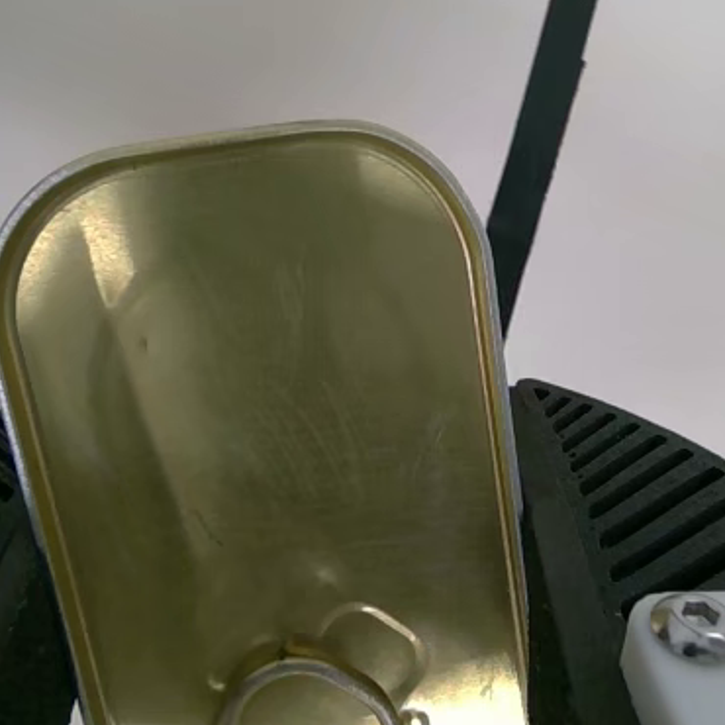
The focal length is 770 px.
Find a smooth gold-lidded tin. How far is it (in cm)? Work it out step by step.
Position in the image: (243, 330)
Endpoints: (34, 518), (512, 458)
Span in pixels = √((512 - 34)² + (518 - 458)²) = 482 px
Actual span ≈ 5.4 cm
Depth = focal length × actual span / span in pixels = 770 × 5.4 / 482 = 8.6 cm
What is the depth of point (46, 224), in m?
0.081
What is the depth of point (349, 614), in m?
0.089
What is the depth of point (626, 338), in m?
0.291
